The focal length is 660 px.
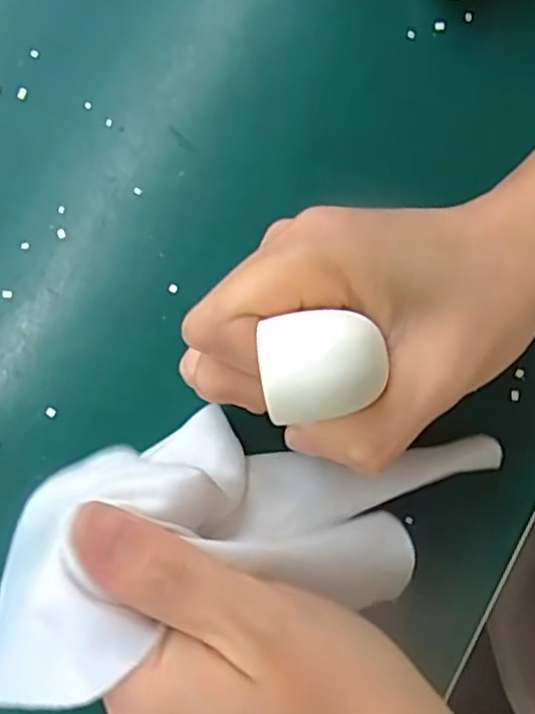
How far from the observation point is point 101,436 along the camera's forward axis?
8.73 inches

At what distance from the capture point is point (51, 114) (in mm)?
234

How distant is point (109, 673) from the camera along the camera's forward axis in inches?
5.73

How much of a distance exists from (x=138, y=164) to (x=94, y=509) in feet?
0.442

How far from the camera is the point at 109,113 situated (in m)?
0.235

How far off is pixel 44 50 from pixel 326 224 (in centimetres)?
14.7

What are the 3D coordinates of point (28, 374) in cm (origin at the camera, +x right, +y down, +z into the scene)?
(-8.2, 0.6, 22.2)

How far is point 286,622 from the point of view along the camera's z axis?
0.505ft

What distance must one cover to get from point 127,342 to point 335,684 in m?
0.127

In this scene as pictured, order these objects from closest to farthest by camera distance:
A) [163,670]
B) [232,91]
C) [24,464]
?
[163,670] → [24,464] → [232,91]

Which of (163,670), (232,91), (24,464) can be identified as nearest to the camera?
(163,670)

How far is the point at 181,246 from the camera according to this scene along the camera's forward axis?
0.757ft

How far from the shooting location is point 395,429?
16.0 centimetres

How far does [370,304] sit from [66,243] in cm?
12.0

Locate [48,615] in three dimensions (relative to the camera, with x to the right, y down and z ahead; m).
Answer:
(-0.051, 0.059, 0.150)

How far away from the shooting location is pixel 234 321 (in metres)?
0.147

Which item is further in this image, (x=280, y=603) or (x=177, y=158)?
(x=177, y=158)

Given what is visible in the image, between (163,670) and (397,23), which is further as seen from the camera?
(397,23)

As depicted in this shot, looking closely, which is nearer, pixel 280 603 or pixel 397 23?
pixel 280 603

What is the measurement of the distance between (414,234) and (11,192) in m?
0.146

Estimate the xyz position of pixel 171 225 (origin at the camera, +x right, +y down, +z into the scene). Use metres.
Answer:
(-0.035, -0.047, 0.232)

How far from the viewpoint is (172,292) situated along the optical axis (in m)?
0.228

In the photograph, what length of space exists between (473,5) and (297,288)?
16.5 centimetres
